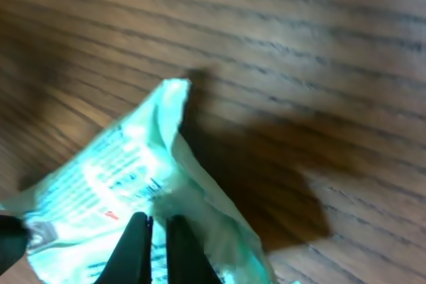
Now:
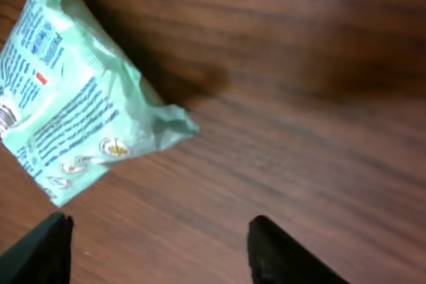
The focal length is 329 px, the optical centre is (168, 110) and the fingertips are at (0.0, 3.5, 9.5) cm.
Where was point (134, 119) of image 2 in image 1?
out of view
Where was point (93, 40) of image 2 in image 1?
[204, 194]
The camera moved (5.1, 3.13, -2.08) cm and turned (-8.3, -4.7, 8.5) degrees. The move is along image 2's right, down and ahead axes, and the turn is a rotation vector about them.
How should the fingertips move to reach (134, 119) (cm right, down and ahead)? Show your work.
In image 1: out of view, so can't triangulate
Estimated depth ≈ 11.4 cm
Right of the camera = (x - centre x) · depth / focal length = (134 - 168) · 11.4 / 329 = -1.2 cm
Down from the camera = (y - centre y) · depth / focal length = (119 - 110) · 11.4 / 329 = 0.3 cm
Offset = (right, down, depth) - fingertips = (-1.2, 0.3, 11.4) - (0.0, 3.5, 9.5) = (-1.2, -3.2, 1.9) cm
Between the fingers? no
